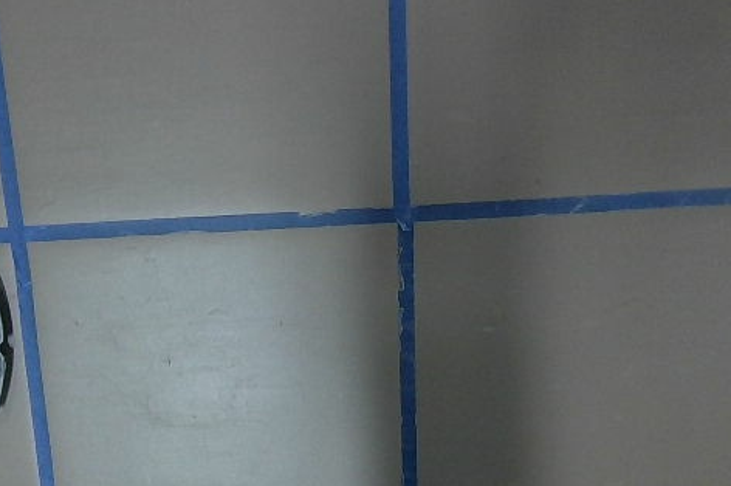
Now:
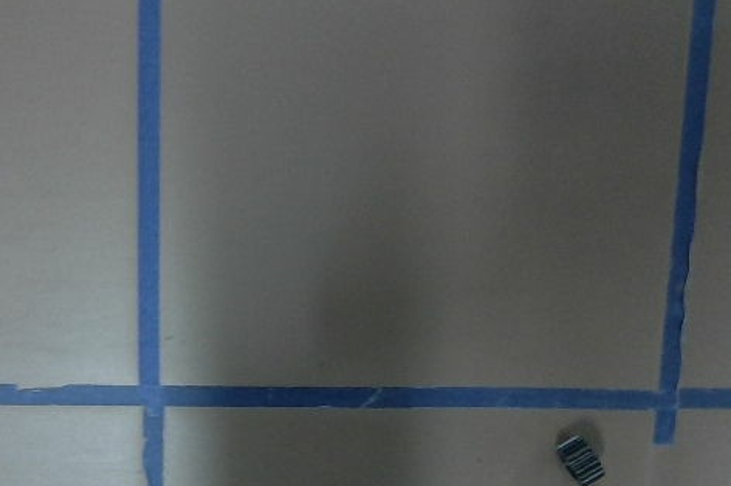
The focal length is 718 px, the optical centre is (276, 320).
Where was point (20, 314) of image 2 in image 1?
[302, 156]
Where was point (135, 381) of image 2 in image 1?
[391, 205]
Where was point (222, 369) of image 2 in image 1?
[457, 191]
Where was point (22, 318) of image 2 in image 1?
[304, 159]
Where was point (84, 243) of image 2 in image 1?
[351, 96]
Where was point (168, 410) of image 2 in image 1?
[417, 225]
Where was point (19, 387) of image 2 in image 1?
[301, 214]
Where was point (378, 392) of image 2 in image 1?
[583, 200]
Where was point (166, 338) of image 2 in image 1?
[415, 167]
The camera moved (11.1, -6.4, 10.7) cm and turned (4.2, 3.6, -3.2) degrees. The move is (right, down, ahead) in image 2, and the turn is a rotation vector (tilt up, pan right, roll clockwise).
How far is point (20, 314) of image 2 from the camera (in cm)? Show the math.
In image 1: (302, 156)
Lens distortion: small
Corrected for the turn = (302, 156) rotated by (-4.2, -3.6, 3.2) degrees = (264, 211)
Disparity in x = 264 - 20 = 244 px
Pixels from centre = 264 - 276 = -12 px
Depth = (focal length · move right - pixels from centre · move ahead) / disparity = (718 · 11.1 - (-12) · 10.7) / 244 = (7969.8 - (-128.4)) / 244 = 8098.2 / 244 = 33.2 cm
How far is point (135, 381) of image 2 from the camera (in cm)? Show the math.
In image 1: (391, 205)
Lens distortion: small
Corrected for the turn = (391, 205) rotated by (-4.2, -3.6, 3.2) degrees = (349, 264)
Disparity in x = 349 - 135 = 214 px
Pixels from centre = 349 - 276 = 73 px
Depth = (focal length · move right - pixels from centre · move ahead) / disparity = (718 · 11.1 - 73 · 10.7) / 214 = (7969.8 - 781.1) / 214 = 7188.7 / 214 = 33.6 cm
